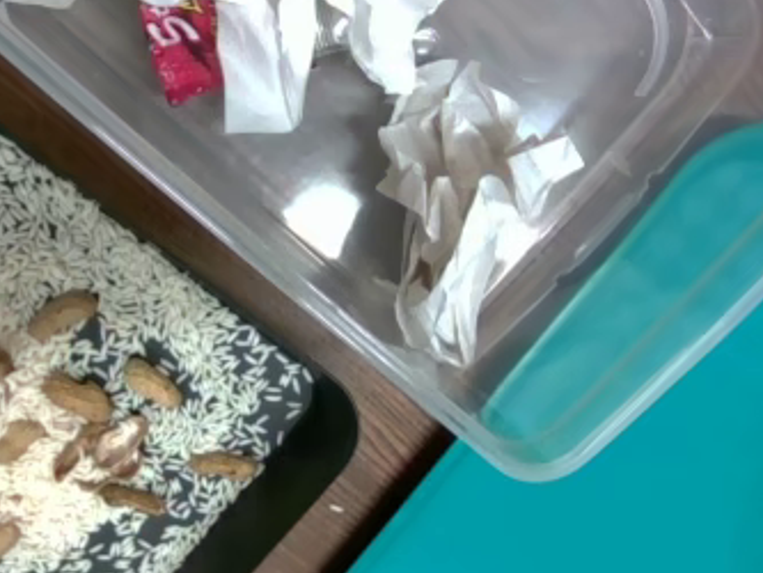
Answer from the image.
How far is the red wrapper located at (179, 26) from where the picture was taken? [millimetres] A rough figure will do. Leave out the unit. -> 225
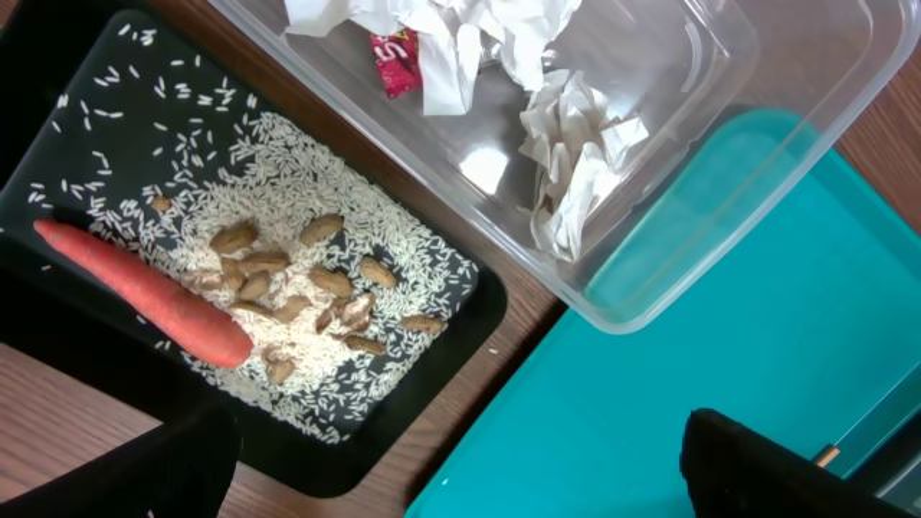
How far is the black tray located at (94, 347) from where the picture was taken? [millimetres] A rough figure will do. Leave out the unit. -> 272
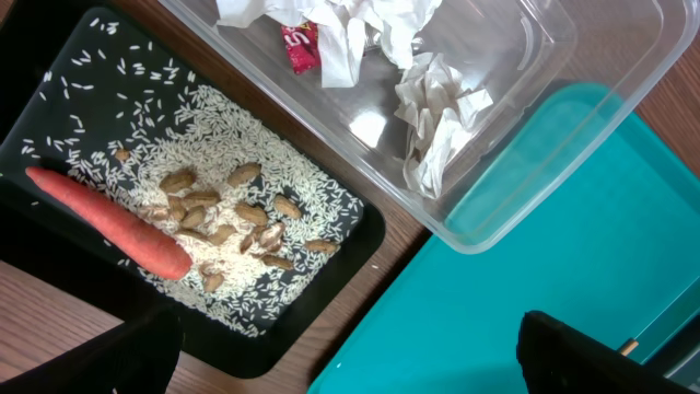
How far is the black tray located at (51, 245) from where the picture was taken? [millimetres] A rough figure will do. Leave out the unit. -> 271
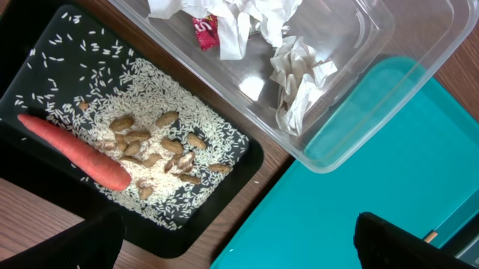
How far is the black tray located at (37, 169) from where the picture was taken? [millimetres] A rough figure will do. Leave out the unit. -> 272
